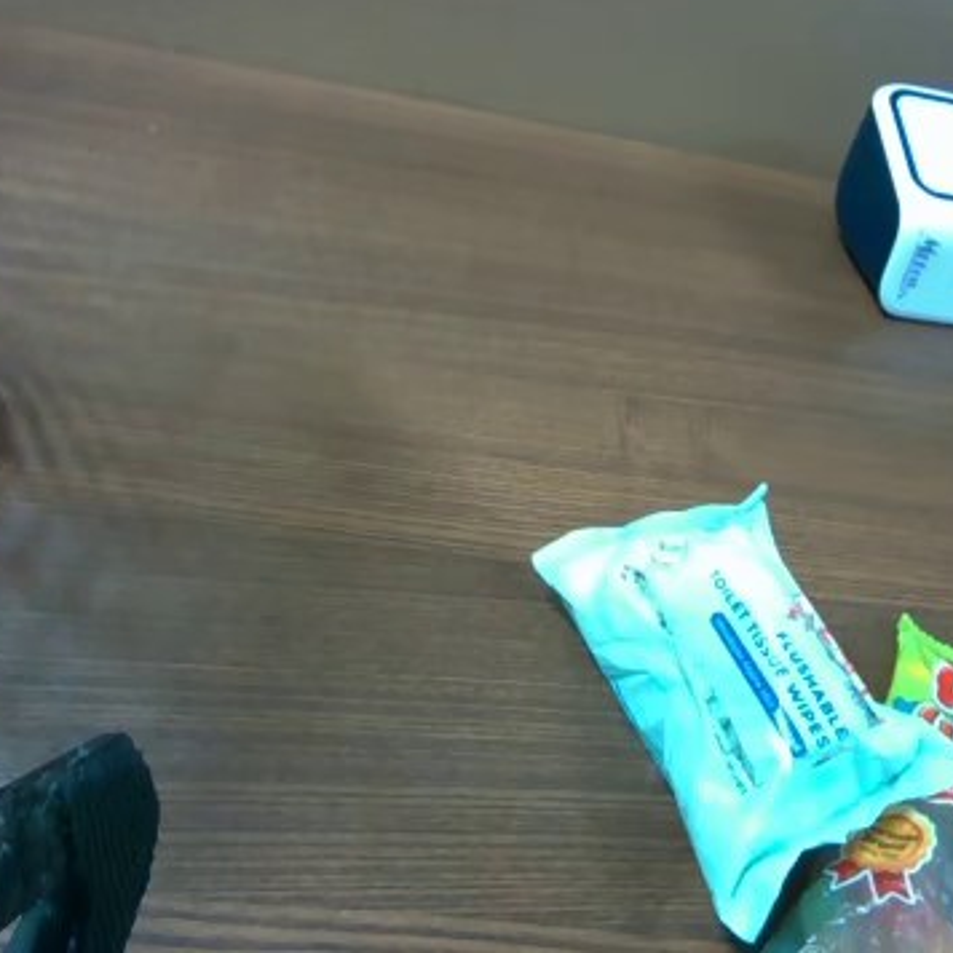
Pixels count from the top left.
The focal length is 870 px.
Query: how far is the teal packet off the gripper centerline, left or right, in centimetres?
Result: right: 4.7
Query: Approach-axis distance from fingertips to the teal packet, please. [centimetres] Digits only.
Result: 9.5
